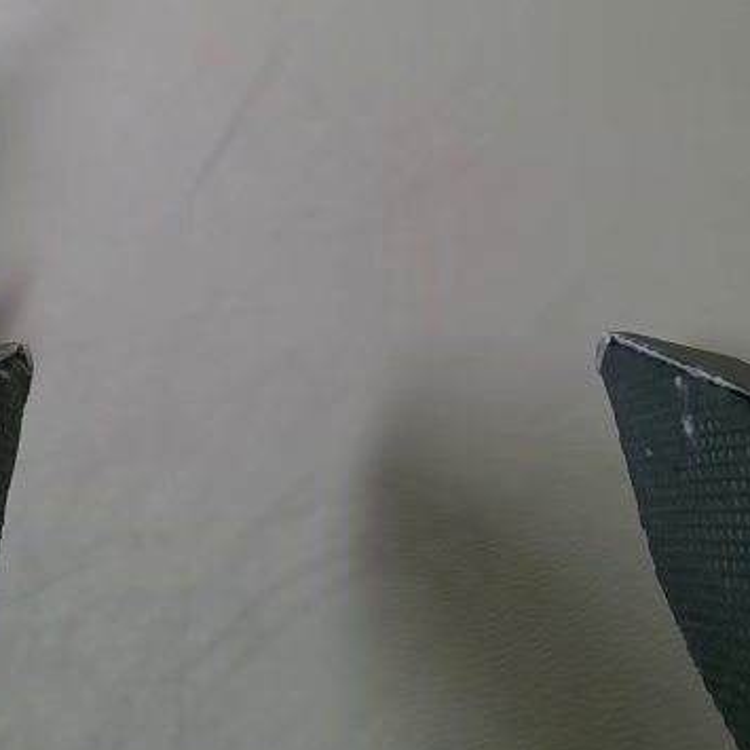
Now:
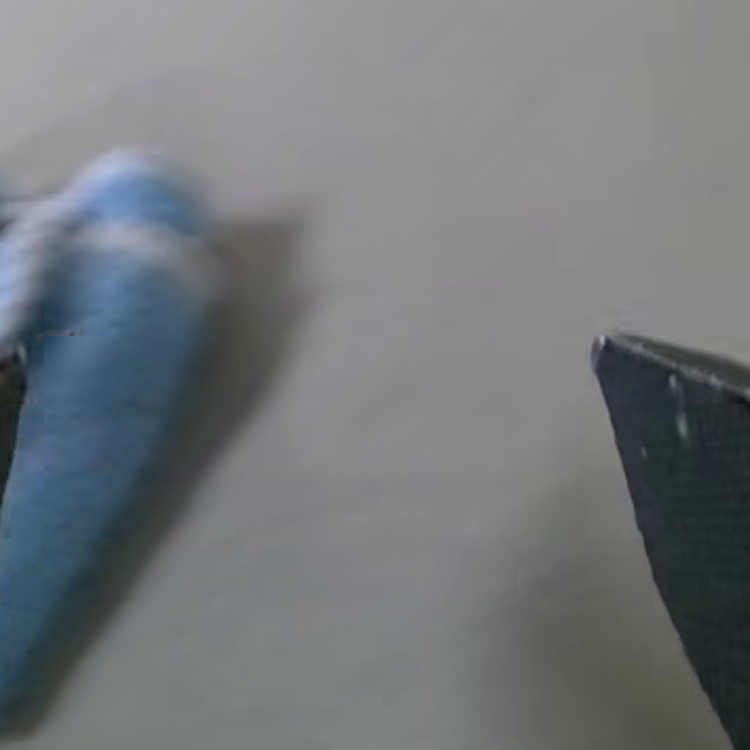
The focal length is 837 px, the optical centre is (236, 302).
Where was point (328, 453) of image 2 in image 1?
hidden
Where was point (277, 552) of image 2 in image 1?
out of view
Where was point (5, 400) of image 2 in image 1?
on the gripper
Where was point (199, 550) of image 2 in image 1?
out of view
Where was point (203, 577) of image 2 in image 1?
out of view
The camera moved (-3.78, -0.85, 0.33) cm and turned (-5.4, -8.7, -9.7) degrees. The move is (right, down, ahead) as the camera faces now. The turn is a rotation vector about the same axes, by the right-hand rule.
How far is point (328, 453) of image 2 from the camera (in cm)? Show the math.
Match in image 1: hidden, so can't triangulate
Depth by eye ≈ 14.3 cm
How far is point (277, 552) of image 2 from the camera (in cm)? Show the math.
Match in image 1: out of view, so can't triangulate
Depth by eye ≈ 13.6 cm
